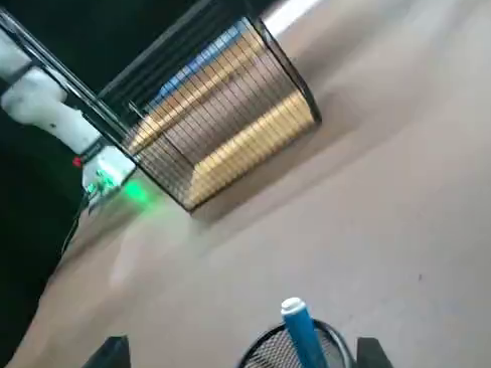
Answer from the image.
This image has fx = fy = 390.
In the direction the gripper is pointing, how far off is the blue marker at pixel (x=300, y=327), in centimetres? Looks like 6.6 cm.
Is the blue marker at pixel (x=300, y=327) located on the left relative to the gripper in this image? No
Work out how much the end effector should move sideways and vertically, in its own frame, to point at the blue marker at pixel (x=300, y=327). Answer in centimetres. It's 2.7 cm right and 2.4 cm down in the gripper's frame.
